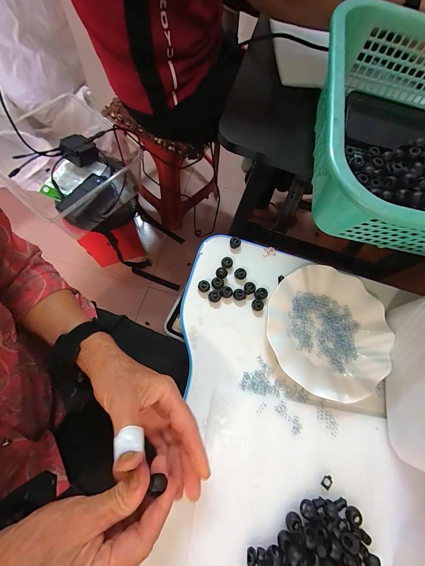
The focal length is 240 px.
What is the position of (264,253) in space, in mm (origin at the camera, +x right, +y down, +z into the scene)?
(86, -50, 393)

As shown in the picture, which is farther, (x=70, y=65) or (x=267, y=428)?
(x=70, y=65)

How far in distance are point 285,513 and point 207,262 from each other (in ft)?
1.086

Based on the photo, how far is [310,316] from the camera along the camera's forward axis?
1.184 feet

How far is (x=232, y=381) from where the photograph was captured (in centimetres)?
32.9

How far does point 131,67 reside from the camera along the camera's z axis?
50.8 centimetres

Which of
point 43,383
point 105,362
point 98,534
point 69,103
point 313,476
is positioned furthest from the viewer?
point 69,103

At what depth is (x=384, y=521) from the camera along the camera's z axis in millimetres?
291

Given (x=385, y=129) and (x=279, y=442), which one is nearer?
(x=279, y=442)

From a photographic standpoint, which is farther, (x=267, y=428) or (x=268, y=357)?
(x=268, y=357)

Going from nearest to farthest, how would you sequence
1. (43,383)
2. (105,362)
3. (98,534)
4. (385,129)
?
(98,534) → (105,362) → (43,383) → (385,129)

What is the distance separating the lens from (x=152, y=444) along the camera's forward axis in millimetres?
270

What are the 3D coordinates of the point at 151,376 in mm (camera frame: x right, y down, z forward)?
(-63, 98, 251)

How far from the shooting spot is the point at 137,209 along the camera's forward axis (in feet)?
3.619

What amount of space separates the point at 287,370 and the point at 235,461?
0.421ft

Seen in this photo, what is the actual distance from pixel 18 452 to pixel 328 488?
383 millimetres

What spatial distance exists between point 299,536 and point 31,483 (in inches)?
11.74

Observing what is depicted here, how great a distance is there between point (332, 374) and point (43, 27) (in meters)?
1.438

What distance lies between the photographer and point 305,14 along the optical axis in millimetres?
323

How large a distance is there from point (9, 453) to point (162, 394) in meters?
0.219

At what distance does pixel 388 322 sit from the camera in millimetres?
361

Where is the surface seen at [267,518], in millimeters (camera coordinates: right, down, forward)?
(64, 274, 281)

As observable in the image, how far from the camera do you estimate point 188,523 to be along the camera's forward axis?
0.282 meters
